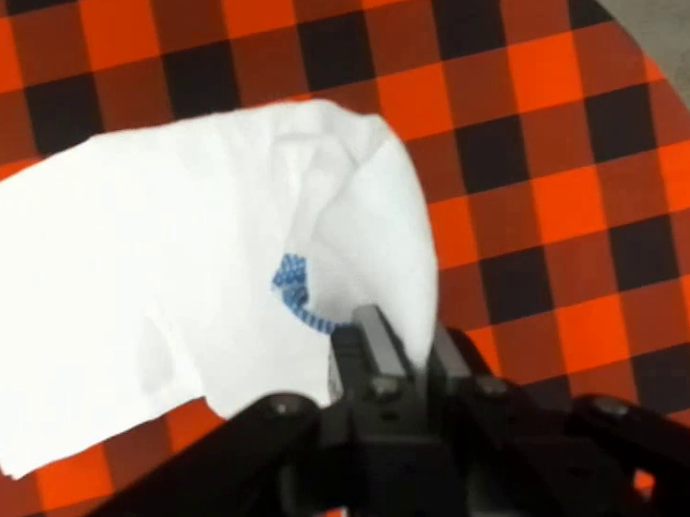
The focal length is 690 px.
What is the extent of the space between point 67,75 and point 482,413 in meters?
0.347

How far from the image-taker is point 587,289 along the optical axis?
0.440m

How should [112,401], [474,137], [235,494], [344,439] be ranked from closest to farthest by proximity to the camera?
[235,494]
[344,439]
[112,401]
[474,137]

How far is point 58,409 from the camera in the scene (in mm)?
374

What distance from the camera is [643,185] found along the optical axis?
1.461 ft

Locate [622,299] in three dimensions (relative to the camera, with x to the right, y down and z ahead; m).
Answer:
(0.169, 0.026, 0.444)

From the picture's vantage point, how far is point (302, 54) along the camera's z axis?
40.9 cm

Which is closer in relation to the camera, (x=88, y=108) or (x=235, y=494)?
(x=235, y=494)

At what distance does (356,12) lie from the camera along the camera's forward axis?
16.31 inches

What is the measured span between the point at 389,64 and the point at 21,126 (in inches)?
8.62

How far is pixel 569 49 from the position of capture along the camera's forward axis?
0.436m

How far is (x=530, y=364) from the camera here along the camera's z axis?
434 millimetres

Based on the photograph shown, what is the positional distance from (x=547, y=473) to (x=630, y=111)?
15.36 inches

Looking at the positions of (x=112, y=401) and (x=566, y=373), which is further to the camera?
(x=566, y=373)

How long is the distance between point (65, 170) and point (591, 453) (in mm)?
336

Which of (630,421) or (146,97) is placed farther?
(146,97)

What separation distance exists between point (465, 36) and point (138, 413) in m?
0.293

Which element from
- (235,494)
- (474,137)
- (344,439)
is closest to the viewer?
(235,494)

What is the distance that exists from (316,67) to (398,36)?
53mm

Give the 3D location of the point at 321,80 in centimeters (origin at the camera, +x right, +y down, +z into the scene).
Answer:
(-1.5, -10.6, 41.2)

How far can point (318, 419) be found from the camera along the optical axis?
0.119 meters

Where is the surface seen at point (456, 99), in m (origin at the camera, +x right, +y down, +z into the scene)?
(0.065, -0.095, 0.425)

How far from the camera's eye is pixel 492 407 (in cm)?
12.7
